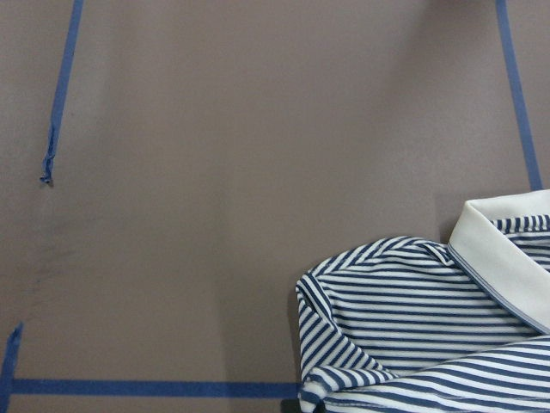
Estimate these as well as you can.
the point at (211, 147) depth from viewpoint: 13.2 inches
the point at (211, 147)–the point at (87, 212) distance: 4.4 inches
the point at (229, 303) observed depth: 11.7 inches
